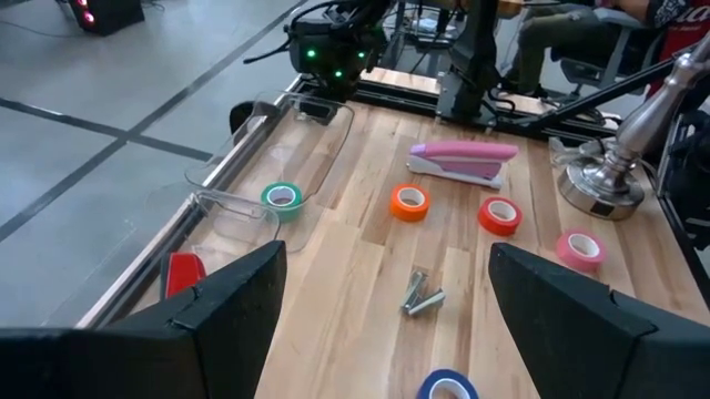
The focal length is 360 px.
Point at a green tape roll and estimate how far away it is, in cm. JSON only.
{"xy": [282, 197], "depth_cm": 56.5}
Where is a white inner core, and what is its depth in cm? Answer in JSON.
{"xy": [580, 242], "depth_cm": 53.2}
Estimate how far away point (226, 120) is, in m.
2.230
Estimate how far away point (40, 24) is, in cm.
306.4
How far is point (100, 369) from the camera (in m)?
0.038
